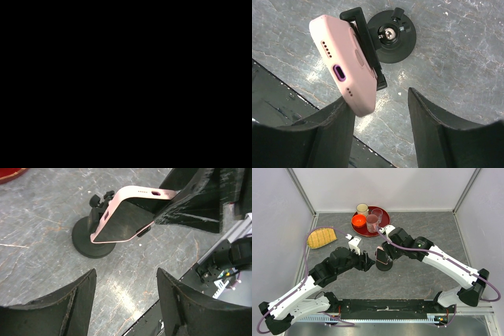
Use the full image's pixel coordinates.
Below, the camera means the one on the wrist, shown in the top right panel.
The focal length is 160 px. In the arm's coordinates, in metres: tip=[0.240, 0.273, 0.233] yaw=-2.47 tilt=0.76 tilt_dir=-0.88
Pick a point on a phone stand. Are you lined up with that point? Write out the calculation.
Phone stand: pixel (396, 48)
Where the gripper would land if it went straight down: (386, 67)
Error right in the picture ≈ 0.023 m
Error up in the picture ≈ 0.040 m
Picture right, in the arm's axes = (cos(yaw), sin(yaw)) = (cos(-2.47), sin(-2.47)) = (-0.783, -0.622)
Picture up, in the arm's axes = (-sin(yaw), cos(yaw)) = (0.622, -0.783)
Move = error right * picture right + error up * picture up = 0.023 * (-0.783, -0.622) + 0.040 * (0.622, -0.783) = (0.007, -0.046) m
Target = tip + move = (0.240, 0.273) + (0.007, -0.046) = (0.247, 0.227) m
Distance to move = sqrt(0.007^2 + (-0.046)^2) = 0.047 m
Lined up (within 0.02 m)? 0.047 >= 0.02, so no
